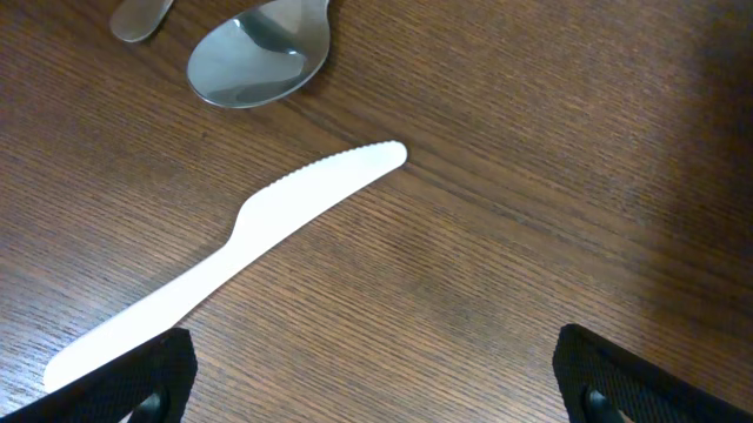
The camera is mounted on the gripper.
Which has less clearance from the photo's bottom edge, the metal spoon at column 257, row 58 or the white plastic knife at column 297, row 199?
the white plastic knife
Swinging the camera left or right would put the metal spoon at column 257, row 58 farther from the centre of view. Which is it?
right
Were the metal spoon at column 257, row 58 moved across to the gripper's other side, would it appear left of the gripper in the image?
no
